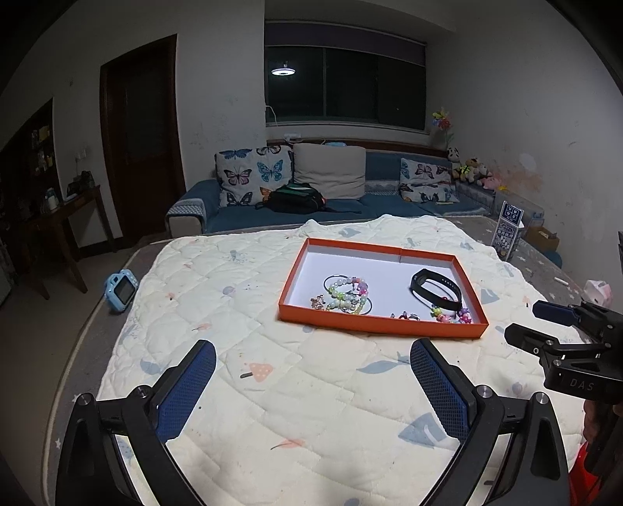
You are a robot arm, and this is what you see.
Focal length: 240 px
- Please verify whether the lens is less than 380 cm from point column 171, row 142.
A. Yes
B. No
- A.
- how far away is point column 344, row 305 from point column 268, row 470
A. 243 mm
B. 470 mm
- A.
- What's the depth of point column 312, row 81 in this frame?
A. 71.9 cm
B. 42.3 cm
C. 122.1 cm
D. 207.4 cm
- D.
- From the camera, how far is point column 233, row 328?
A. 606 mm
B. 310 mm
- B.
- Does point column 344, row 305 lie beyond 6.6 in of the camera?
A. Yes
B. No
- A.
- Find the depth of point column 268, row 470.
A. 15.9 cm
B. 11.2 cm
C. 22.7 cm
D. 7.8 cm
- A.
